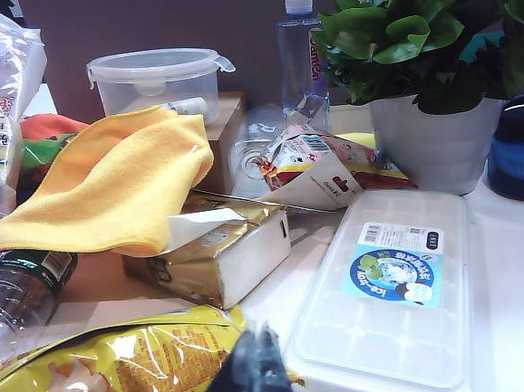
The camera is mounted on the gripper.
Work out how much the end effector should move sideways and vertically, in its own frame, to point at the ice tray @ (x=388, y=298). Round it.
8 cm to the right and 15 cm down
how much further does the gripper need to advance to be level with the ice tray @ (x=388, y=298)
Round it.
Approximately 15 cm
